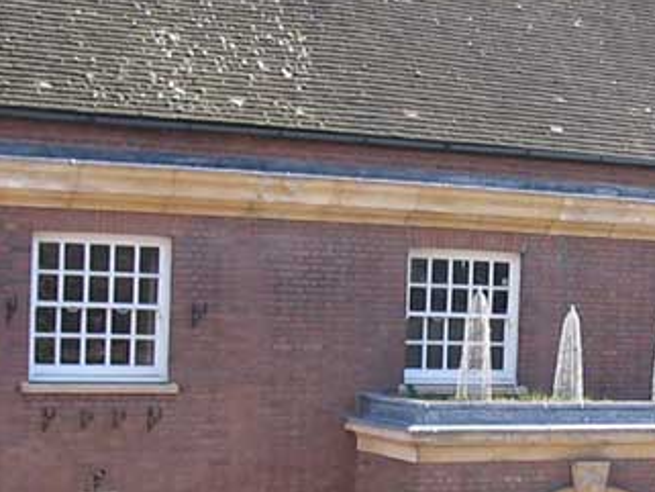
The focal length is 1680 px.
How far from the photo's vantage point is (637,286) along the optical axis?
68.7 ft

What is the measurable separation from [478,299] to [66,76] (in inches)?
200

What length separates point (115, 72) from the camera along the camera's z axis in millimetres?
18893

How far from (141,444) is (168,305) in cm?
153

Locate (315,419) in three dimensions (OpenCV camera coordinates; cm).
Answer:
(-14, 197, 1903)

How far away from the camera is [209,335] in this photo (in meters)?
18.6

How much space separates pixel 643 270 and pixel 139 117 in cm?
673

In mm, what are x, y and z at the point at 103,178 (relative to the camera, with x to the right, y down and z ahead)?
(-2326, -688, 17909)

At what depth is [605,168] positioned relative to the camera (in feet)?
68.4

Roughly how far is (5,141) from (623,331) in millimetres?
7913

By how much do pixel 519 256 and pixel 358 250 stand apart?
2207 mm

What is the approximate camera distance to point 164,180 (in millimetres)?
18102

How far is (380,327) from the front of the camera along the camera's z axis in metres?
19.4

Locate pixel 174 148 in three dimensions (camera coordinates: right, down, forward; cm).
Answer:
(-165, -105, 1862)

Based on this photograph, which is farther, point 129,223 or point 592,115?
point 592,115

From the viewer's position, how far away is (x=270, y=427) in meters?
18.8

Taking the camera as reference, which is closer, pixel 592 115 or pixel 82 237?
pixel 82 237

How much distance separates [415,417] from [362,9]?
20.5ft

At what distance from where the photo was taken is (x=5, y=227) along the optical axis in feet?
58.4

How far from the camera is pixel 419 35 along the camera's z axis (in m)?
21.8
